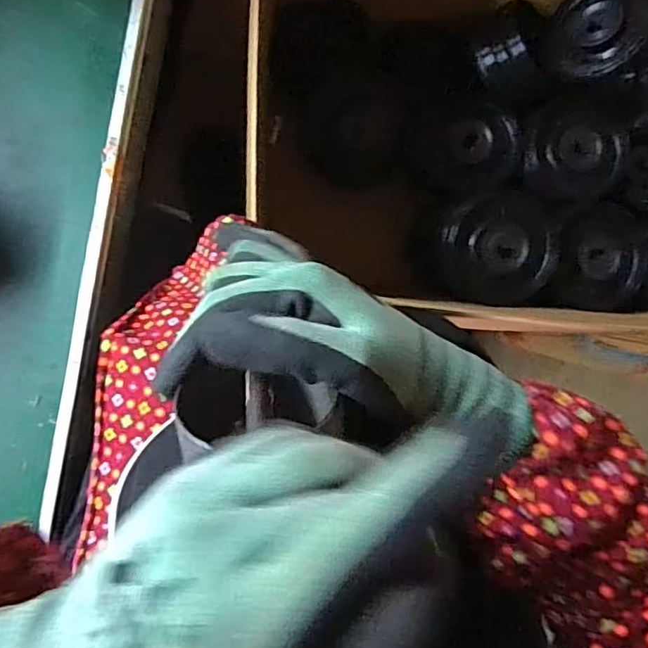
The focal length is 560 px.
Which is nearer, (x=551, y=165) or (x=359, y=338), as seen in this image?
(x=359, y=338)

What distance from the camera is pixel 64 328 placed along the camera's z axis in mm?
473

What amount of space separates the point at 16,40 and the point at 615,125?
2.504ft

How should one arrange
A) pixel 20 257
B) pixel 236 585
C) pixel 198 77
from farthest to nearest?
pixel 198 77
pixel 20 257
pixel 236 585

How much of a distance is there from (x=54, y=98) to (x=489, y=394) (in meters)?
0.42

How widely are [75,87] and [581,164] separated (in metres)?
0.68

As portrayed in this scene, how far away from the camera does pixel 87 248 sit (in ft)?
1.55

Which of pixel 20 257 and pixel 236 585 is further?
pixel 20 257

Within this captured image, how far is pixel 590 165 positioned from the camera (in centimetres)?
80.5

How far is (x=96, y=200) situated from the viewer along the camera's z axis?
47.1cm

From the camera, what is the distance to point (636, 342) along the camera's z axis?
3.182ft

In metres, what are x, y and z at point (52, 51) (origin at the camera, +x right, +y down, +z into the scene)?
(-0.219, -0.223, 0.461)

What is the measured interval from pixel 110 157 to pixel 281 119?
16.68 inches

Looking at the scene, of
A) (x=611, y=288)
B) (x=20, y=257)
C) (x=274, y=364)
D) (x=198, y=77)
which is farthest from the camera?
(x=198, y=77)

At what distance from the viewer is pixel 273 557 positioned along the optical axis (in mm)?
140

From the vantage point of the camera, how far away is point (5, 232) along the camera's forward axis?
0.48 meters

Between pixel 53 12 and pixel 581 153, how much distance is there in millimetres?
692

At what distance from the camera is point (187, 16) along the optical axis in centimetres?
85.6

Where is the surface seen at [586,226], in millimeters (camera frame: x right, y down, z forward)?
(380, -142, 783)

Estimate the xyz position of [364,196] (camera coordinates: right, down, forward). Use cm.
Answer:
(6.9, -21.1, 91.4)

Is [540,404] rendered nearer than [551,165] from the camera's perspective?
Yes

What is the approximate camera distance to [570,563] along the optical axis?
0.951ft

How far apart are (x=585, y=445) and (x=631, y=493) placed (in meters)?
0.03
